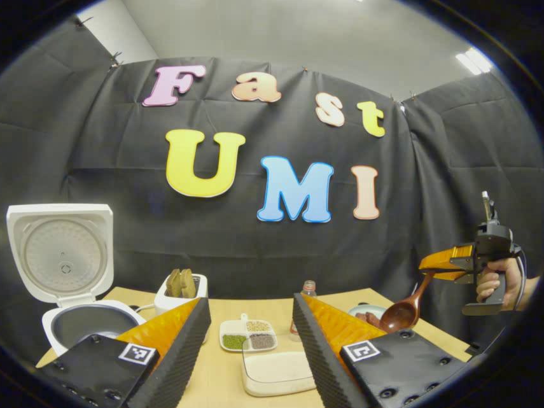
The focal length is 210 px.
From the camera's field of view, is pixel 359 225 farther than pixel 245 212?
Yes

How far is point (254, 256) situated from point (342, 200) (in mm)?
553

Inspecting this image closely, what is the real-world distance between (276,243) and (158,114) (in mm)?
926

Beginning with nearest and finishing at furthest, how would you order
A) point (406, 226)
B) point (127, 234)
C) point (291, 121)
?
point (127, 234) < point (291, 121) < point (406, 226)

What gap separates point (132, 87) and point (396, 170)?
167.7cm

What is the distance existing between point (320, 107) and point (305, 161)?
38.9 cm

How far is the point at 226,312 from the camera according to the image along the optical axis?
67.0 centimetres

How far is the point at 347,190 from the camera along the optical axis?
102.9cm

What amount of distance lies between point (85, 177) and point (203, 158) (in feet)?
2.059

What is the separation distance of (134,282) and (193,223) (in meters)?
0.468

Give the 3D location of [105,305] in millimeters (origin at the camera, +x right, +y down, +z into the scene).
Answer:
(-423, 300, 328)

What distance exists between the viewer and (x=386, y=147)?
111.2 cm

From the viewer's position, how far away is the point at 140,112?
764mm

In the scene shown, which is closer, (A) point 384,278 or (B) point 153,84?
(B) point 153,84

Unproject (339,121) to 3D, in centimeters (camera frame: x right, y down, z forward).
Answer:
(39.8, -53.6, 103.3)

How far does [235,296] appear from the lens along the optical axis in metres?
0.891

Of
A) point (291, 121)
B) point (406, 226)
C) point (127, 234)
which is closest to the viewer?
point (127, 234)

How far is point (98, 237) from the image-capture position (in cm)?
33.2

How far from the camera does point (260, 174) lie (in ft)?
3.024

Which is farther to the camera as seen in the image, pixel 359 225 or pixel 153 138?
pixel 359 225

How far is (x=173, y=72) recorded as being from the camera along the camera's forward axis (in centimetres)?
80.2

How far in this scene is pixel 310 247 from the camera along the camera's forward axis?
0.976 metres

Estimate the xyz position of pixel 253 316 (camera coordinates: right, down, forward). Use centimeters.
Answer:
(-5.8, 48.5, 65.9)
